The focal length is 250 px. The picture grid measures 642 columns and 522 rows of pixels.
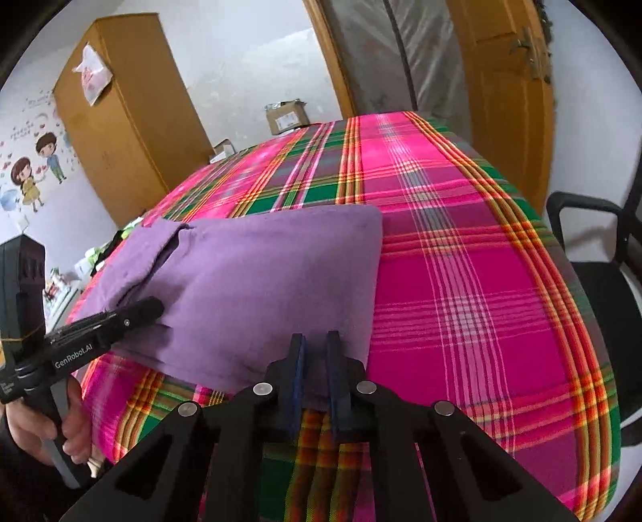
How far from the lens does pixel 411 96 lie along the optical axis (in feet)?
4.049

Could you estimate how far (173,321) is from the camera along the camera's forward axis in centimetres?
16.9

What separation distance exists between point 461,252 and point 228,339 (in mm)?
166

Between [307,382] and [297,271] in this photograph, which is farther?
[297,271]

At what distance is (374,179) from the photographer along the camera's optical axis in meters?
0.264

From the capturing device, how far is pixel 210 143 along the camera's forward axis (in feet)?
4.893

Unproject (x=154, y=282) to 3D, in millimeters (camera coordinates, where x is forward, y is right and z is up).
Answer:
(212, -167, -6)

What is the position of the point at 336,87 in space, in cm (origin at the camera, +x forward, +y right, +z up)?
(109.3, 9.8, 106.2)

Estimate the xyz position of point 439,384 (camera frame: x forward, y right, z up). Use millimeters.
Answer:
(101, 58, -52)

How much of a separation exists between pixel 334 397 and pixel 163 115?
169.7cm

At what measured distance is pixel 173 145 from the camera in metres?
1.173

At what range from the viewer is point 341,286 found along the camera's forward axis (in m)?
0.146

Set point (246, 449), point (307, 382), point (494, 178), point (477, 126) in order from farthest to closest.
point (477, 126), point (494, 178), point (307, 382), point (246, 449)

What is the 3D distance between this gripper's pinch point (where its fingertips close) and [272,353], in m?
0.028

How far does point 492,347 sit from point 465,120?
182.7 cm

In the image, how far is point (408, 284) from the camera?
0.490 feet

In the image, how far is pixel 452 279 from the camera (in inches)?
5.55

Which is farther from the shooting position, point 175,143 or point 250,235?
point 175,143

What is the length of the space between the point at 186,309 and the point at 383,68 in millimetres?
1736

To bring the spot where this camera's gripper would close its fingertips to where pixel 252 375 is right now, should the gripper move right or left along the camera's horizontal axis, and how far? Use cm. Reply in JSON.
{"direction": "left", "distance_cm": 3.8}

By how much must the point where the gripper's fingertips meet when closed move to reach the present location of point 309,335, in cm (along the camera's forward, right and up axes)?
(0.3, -0.6, 0.5)

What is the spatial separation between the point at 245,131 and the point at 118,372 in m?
1.659

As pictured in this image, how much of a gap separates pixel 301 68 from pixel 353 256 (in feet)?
4.834

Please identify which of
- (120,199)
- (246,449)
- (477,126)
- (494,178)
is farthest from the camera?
(120,199)

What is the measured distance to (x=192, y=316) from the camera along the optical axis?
0.164m

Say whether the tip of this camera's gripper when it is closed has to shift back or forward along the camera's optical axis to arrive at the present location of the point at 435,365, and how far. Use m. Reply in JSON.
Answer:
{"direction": "back", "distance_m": 0.021}

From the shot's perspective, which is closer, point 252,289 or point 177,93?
point 252,289
